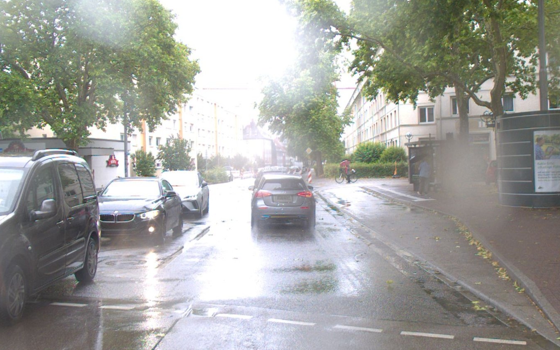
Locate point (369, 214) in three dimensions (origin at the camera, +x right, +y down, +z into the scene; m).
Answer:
(3.04, 1.28, 22.77)

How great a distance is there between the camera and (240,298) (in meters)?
8.08

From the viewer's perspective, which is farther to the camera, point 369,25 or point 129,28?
point 129,28

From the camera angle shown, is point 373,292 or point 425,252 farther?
point 425,252

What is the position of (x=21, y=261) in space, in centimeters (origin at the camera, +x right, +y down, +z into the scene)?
(-266, 85, 690)

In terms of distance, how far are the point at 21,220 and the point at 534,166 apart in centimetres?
1607

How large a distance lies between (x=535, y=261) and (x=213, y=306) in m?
5.02

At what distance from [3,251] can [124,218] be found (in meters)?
7.68

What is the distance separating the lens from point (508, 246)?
11803 mm

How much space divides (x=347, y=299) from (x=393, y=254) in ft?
14.5

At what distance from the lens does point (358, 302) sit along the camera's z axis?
25.7 feet

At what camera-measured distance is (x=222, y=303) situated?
25.1ft

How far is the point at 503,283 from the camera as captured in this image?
8902 mm

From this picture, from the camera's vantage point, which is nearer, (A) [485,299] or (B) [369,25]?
(A) [485,299]

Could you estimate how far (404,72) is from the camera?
117 ft

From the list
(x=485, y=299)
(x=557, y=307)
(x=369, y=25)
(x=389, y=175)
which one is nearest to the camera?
(x=557, y=307)

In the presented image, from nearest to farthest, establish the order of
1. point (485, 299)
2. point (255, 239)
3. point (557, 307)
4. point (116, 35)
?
point (557, 307), point (485, 299), point (255, 239), point (116, 35)

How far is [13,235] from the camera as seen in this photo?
21.5 ft

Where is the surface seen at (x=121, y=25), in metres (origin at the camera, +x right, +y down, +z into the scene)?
(-9.75, -8.74, 41.06)

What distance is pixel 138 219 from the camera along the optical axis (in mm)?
14142

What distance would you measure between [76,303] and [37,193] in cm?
131

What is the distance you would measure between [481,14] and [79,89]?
35591 mm

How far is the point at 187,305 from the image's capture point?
7541mm
